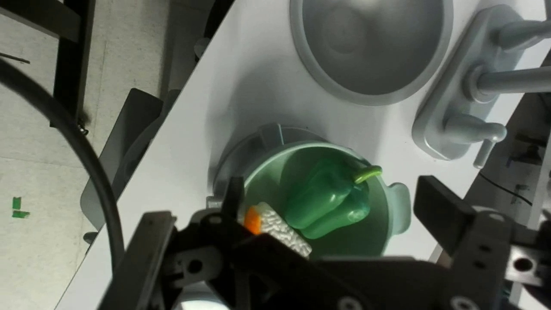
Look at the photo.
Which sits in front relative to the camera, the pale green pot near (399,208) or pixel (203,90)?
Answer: pale green pot near (399,208)
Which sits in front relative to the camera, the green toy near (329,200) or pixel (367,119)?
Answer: green toy near (329,200)
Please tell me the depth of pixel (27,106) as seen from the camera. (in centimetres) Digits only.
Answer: 100.3
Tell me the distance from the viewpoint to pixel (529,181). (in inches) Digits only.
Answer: 51.9
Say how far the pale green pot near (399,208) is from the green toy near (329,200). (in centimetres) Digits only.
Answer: 5.8
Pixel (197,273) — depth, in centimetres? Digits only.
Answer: 11.5
